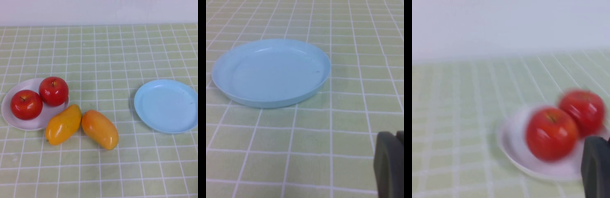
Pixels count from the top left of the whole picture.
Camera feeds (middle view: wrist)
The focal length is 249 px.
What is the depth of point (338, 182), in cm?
26.7
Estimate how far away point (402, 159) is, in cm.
8.6
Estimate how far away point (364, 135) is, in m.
0.318
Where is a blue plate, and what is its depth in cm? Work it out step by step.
Location: (271, 72)
Endpoints: (211, 73), (329, 73)
Span in pixels = 329 − 211 = 118 px
Real span ≈ 18.8 cm
Depth = focal length × real span / span in pixels = 249 × 18.8 / 118 = 39.7 cm
